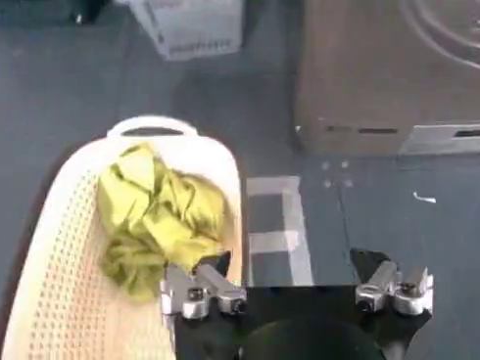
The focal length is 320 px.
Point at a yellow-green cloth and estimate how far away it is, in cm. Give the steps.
Pixel: (157, 220)
Edges: (102, 248), (207, 180)
Size in pixels = sqrt((207 - 102)^2 + (248 - 180)^2) = 125 px
Real size ≈ 21.8 cm
Depth = focal length * real size / size in pixels = 320 * 21.8 / 125 = 55.8 cm
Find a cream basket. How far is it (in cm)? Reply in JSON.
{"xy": [54, 283], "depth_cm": 44.3}
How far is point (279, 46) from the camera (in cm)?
87.5
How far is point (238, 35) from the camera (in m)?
0.813
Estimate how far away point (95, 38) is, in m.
0.867
